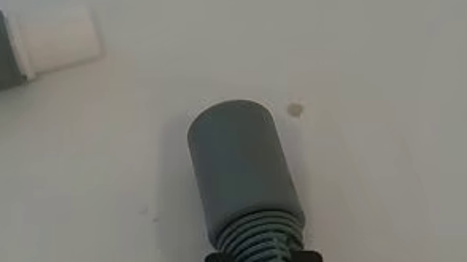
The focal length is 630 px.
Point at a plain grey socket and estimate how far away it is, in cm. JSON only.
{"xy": [245, 172], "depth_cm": 17.1}
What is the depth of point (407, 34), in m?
0.206
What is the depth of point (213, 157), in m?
0.177
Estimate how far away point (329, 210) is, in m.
0.176
